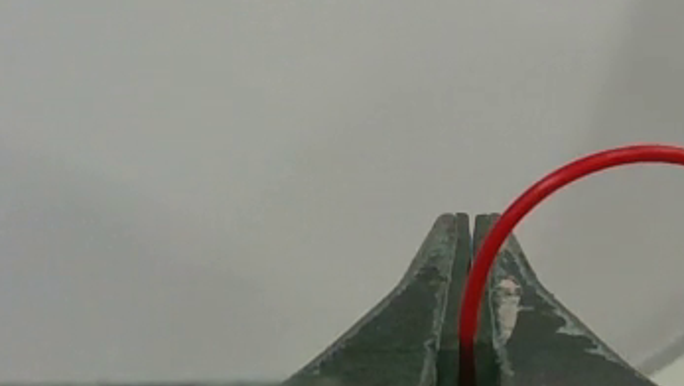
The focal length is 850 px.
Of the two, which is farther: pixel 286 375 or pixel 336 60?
pixel 286 375

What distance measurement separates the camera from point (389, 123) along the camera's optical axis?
71.0 centimetres

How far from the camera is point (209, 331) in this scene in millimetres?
707

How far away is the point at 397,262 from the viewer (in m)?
0.766

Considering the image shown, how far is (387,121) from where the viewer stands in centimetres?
70.8

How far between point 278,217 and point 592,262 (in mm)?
365

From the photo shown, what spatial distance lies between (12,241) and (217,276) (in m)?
0.149

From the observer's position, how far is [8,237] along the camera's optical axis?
0.613m

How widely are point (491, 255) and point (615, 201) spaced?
79.0cm

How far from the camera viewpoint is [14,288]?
2.061ft

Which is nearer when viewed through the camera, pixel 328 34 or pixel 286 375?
pixel 328 34

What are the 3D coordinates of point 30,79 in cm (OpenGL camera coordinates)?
(-19.6, 7.4, -58.2)

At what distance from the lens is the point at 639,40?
80.0cm

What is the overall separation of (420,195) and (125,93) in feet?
0.876

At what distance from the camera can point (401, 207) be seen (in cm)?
74.6

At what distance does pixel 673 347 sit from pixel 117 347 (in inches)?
24.98

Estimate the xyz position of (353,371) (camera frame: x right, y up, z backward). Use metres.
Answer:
(0.002, -0.017, -0.084)

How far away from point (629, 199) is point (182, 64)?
497mm

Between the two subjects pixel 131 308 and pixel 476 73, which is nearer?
pixel 131 308

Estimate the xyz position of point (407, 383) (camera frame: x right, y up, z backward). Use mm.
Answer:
(6, -17, -80)

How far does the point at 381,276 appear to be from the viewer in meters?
0.763
